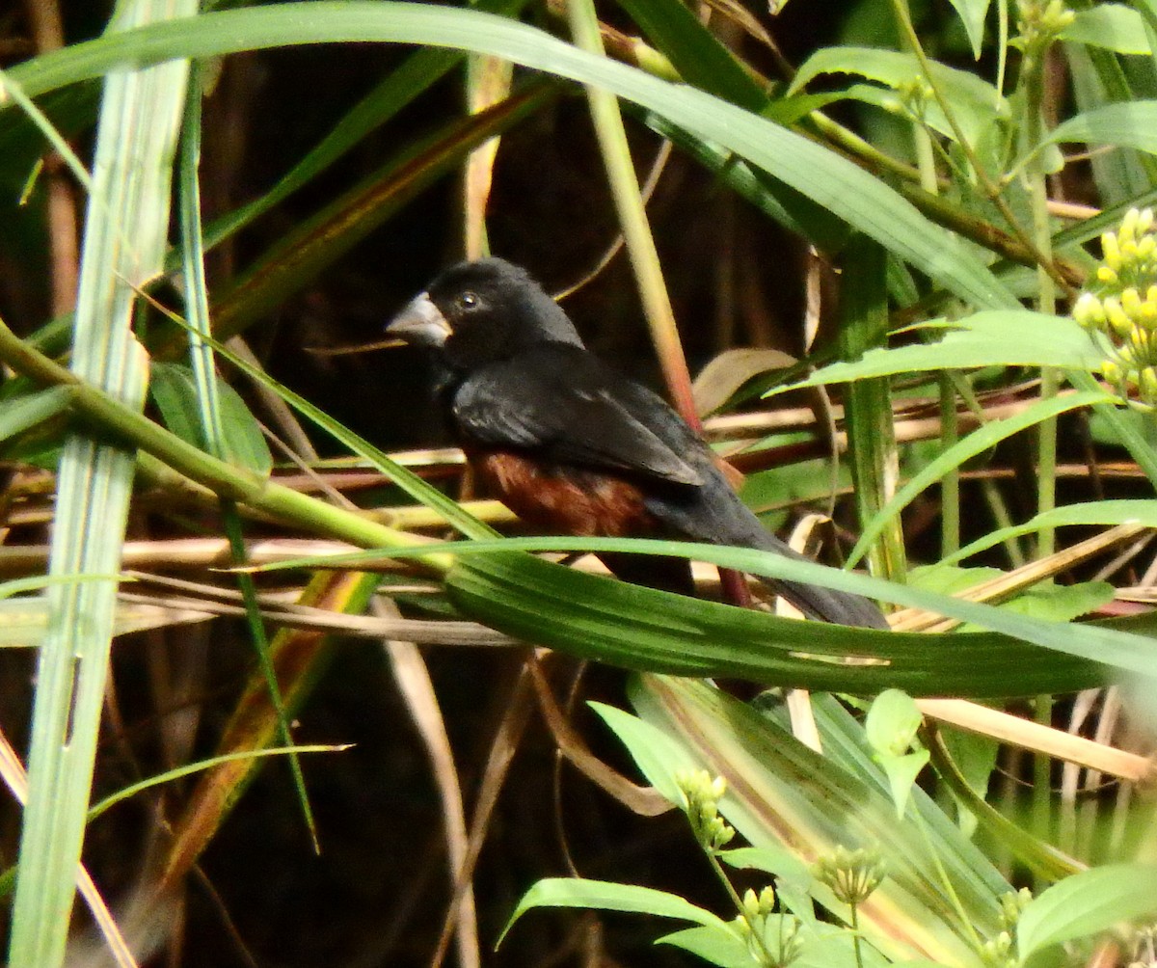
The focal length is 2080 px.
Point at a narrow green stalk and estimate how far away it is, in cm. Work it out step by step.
Position in the image: (214, 411)
Edges: (191, 69), (318, 850)
Span in the image = √((318 − 191)² + (850 − 69)²) = 791 px
Real span ≈ 14.6 cm
Distance from the camera = focal length × real span / span in the image = 2080 × 14.6 / 791 = 38.4 cm
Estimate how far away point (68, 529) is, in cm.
35.7
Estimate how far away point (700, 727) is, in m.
0.402
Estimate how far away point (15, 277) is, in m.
0.537
